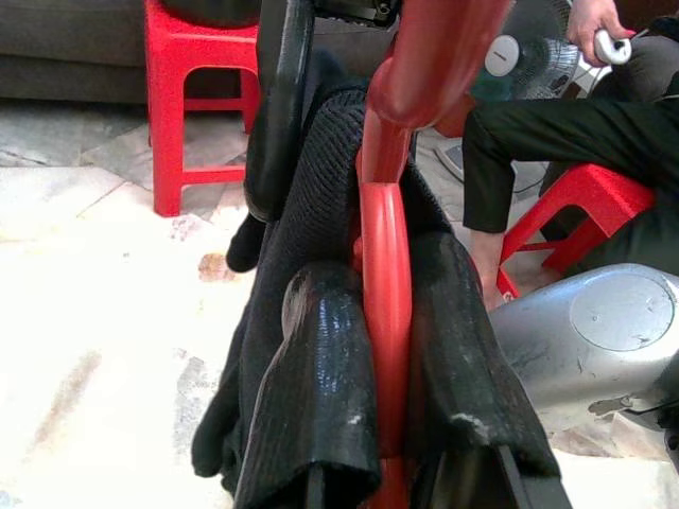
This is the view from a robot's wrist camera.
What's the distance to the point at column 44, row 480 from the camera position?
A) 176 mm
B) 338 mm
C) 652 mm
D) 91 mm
C) 652 mm
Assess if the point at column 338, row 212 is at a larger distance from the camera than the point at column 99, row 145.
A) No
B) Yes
A) No
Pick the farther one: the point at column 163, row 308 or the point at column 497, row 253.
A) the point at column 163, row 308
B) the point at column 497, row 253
B) the point at column 497, row 253
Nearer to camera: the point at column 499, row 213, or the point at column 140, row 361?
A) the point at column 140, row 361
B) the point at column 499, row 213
A) the point at column 140, row 361
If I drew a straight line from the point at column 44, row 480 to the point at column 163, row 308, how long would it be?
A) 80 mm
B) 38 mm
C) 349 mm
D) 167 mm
C) 349 mm
